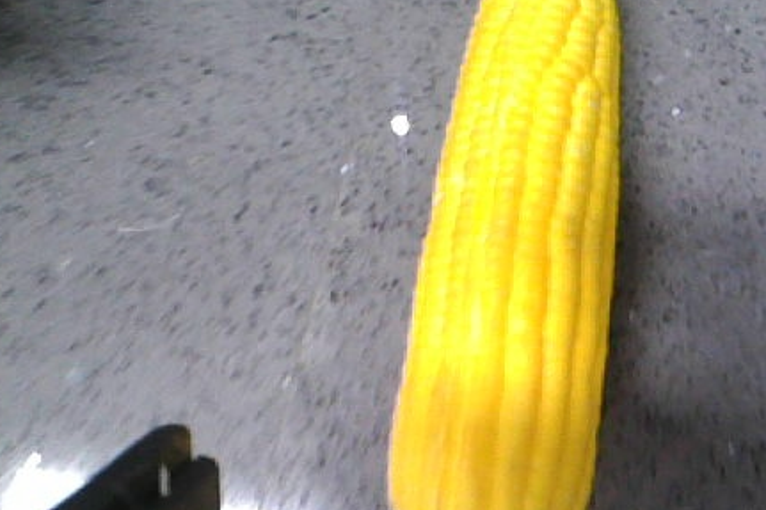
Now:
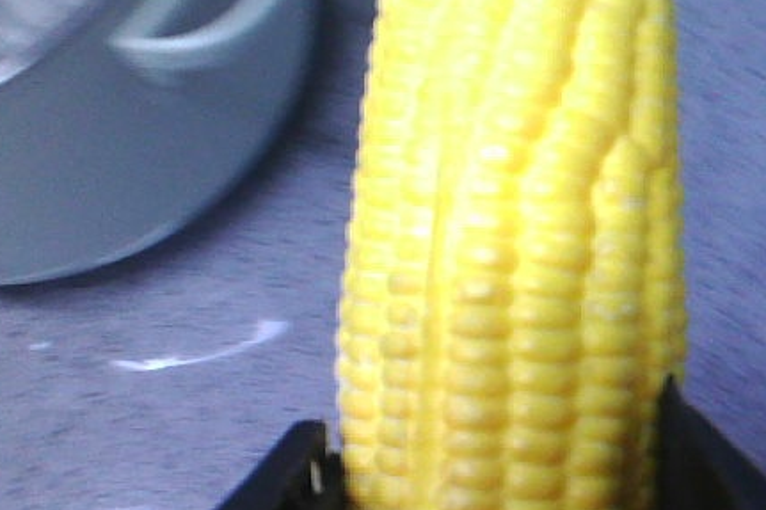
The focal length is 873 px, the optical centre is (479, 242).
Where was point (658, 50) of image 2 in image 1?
moved
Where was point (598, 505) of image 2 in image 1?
moved
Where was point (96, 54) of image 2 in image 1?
out of view
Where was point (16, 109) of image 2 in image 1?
out of view
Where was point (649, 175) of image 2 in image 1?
moved
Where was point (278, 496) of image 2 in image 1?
on the gripper
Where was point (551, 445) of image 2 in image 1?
moved
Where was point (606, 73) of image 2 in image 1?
moved
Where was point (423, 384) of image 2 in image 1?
moved
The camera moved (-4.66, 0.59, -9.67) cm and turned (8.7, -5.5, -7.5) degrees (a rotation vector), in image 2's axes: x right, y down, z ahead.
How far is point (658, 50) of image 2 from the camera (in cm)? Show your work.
Match in image 1: it moved, so can't triangulate
Depth by eye: about 10.9 cm
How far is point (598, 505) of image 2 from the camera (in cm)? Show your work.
Match in image 1: it moved, so can't triangulate
Depth by eye: about 9.8 cm
